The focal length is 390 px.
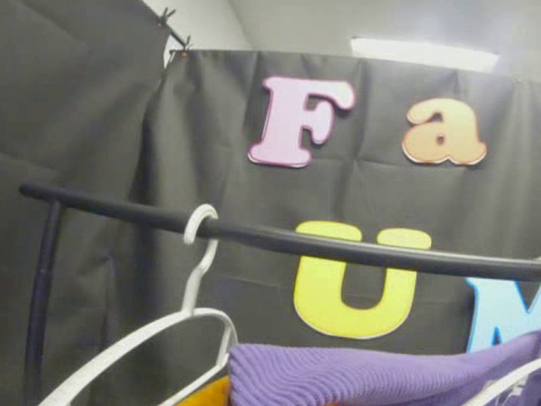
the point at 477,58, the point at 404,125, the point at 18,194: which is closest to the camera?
the point at 18,194

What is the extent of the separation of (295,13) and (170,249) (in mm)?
2285

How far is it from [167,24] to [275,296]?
1.089 m

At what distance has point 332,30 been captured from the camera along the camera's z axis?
2.589 meters

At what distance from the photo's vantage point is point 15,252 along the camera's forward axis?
0.703 m

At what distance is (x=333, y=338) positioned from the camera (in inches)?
32.27

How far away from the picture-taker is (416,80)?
1.060 metres

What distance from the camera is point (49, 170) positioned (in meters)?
0.793

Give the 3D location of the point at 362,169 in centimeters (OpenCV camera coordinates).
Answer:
(24.3, -9.8, 99.0)

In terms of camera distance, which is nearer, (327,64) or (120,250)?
(120,250)

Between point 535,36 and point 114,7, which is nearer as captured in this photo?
point 114,7

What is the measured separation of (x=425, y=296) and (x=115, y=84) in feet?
3.384

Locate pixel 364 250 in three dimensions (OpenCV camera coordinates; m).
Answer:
(0.066, 0.038, 0.261)

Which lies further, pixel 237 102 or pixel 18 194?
pixel 237 102

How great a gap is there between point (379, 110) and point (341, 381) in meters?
1.031

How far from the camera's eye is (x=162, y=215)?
29.8 cm

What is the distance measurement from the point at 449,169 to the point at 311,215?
39.5 centimetres

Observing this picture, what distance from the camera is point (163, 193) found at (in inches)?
38.71

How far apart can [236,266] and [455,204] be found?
574mm

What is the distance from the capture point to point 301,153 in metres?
1.024

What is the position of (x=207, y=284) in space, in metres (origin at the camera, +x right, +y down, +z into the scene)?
(-0.149, 0.224, 0.902)

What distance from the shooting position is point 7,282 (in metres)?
0.680

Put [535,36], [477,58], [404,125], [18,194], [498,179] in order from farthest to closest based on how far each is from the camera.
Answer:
[477,58]
[535,36]
[404,125]
[498,179]
[18,194]
